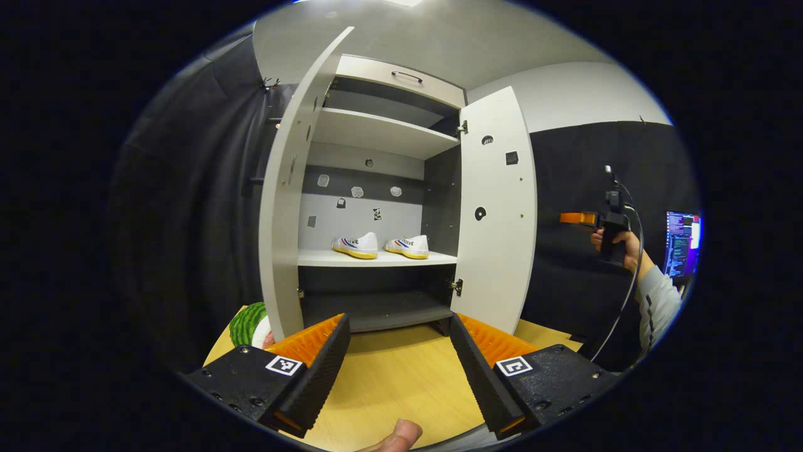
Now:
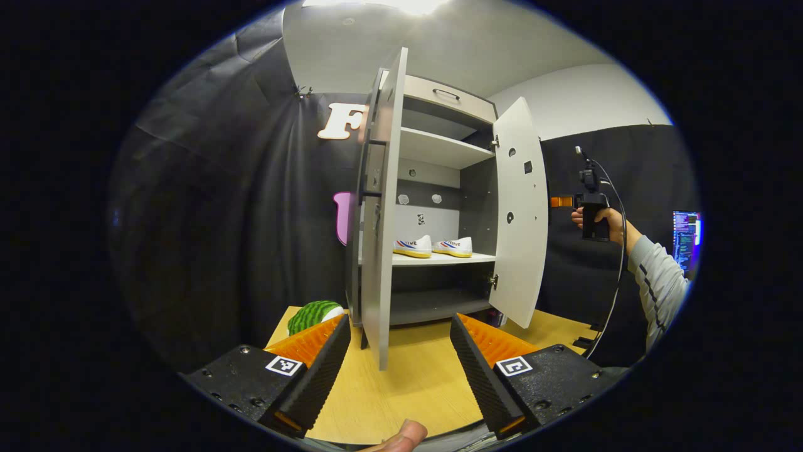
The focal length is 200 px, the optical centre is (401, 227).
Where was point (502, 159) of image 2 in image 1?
[470, 146]
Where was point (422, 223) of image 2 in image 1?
[378, 219]
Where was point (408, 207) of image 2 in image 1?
[363, 201]
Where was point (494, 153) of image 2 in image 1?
[460, 140]
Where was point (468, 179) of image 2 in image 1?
[432, 170]
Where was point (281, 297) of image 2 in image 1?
[236, 297]
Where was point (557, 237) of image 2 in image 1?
[541, 237]
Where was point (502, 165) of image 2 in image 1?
[470, 153]
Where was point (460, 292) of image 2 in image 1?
[415, 298]
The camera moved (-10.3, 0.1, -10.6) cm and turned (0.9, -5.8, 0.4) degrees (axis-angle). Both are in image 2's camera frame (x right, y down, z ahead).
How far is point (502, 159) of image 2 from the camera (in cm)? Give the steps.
In image 1: (470, 146)
Lens distortion: too large to triangulate
Estimated depth ≈ 62.4 cm
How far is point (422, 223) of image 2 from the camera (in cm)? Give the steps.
In image 1: (378, 219)
Lens distortion: small
Corrected for the turn = (378, 219) rotated by (-0.9, 5.8, -0.4) degrees = (398, 222)
Parallax in x = 398 - 422 = -24 px
Pixels from centre = 398 - 401 = -3 px
Depth = (focal length · move right - pixels from centre · move ahead) / parallax = (200 · (-10.3) - (-3) · (-10.6)) / (-24) = (-2060 - 31.8) / (-24) = -2091.8 / (-24) = 87.2 cm
